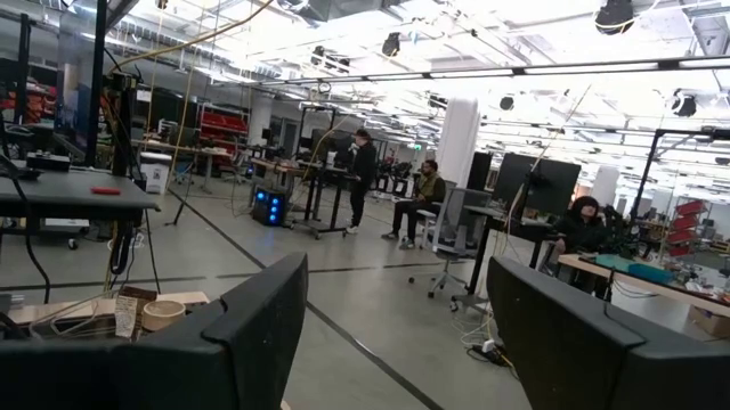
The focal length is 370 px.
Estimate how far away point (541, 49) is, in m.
4.46
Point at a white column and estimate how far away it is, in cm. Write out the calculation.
Position in the image: (262, 107)
Edges: (257, 143), (263, 93)
Size in the image = sqrt((263 - 257)**2 + (143 - 93)**2) = 50 px
Real size ~ 74.8 cm
Distance from the camera = focal length * real size / size in the image = 370 * 74.8 / 50 = 553.5 cm
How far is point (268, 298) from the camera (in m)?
0.07
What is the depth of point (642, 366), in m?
0.05
